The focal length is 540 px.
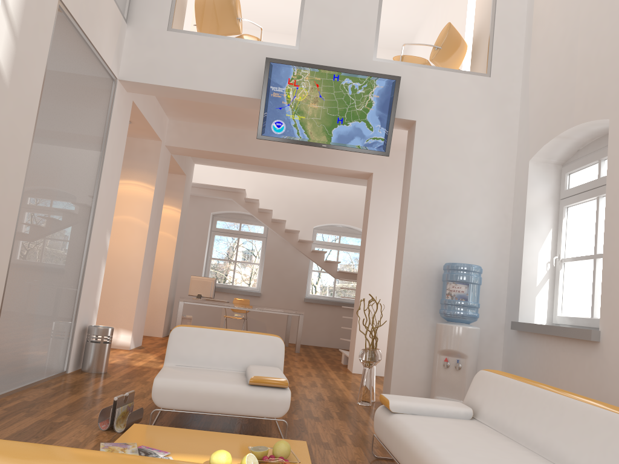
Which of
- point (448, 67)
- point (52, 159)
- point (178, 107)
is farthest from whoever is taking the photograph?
point (178, 107)

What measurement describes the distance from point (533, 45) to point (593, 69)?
137 centimetres

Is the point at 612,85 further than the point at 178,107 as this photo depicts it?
No

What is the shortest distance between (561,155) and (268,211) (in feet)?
21.5

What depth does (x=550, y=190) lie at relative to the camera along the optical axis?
541cm

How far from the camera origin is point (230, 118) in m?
7.65

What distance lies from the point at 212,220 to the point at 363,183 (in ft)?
12.0

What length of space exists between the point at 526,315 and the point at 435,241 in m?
1.13

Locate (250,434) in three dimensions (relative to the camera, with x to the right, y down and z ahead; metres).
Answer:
(-0.41, 1.41, 3.73)

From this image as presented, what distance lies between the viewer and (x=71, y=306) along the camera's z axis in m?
5.10

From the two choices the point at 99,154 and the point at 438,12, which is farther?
the point at 438,12

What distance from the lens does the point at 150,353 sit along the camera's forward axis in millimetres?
7290

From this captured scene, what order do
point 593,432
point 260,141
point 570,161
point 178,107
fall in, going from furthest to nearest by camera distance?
point 260,141, point 178,107, point 570,161, point 593,432

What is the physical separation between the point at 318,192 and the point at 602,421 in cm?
1001

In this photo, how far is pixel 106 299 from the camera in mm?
7456

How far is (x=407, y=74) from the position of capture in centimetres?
577

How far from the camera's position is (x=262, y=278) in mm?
11763

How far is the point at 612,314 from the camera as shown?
3.81 meters

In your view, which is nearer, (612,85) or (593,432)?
(593,432)

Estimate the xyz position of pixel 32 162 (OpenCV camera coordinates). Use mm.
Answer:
(-2048, -516, 3960)

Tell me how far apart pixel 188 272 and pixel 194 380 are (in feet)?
27.3

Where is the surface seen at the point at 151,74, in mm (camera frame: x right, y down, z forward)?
(-1645, -1639, 5579)

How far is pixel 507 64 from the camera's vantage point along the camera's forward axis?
5.87 m
